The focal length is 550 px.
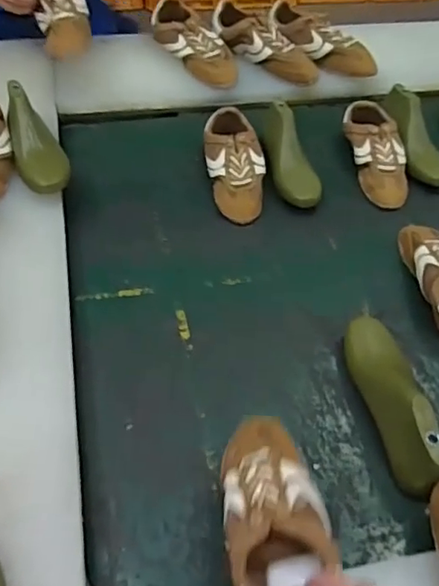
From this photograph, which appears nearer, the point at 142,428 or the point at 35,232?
the point at 142,428

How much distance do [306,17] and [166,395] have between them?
81.1cm

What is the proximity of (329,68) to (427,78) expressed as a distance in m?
0.36

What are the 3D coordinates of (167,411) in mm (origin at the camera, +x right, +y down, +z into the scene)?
(-65, 147, 679)

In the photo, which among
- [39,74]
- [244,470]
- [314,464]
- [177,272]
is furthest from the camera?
[39,74]

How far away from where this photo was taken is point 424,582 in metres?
0.53

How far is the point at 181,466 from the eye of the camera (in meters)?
0.64

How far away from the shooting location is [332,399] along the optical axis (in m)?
0.70

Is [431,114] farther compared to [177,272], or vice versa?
[431,114]

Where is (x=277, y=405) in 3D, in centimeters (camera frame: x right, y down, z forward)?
(7.4, 14.3, 69.7)

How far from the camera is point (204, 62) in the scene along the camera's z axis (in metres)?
1.04

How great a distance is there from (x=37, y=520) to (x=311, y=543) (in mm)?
272

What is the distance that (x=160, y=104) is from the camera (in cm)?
105.9

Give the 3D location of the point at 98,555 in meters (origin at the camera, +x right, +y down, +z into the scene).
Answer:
(-0.126, 0.274, 0.566)

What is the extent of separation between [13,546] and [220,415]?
272 millimetres

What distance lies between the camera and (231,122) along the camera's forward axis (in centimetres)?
97.4

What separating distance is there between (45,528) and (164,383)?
0.23m

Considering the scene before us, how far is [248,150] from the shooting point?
932mm

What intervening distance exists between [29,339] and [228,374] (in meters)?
0.26

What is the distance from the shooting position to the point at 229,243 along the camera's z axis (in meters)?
0.86

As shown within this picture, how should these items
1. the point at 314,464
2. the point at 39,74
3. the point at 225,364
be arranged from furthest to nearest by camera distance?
the point at 39,74, the point at 225,364, the point at 314,464

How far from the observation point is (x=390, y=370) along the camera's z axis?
0.70 metres
